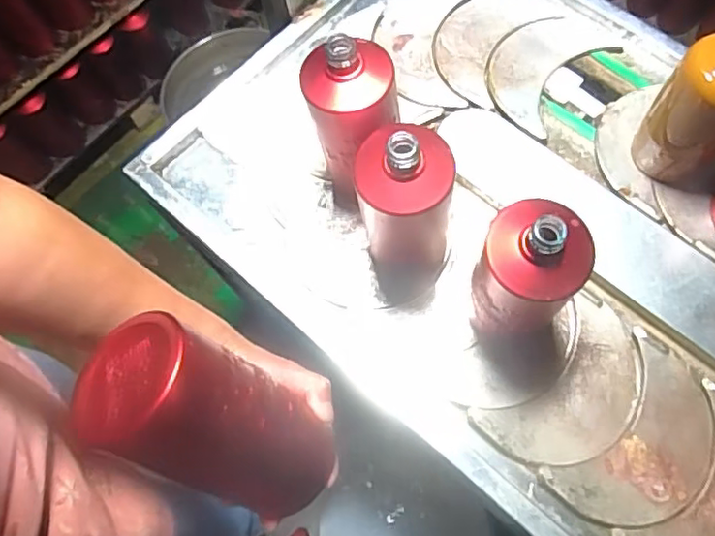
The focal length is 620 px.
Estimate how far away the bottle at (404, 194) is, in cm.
55.1
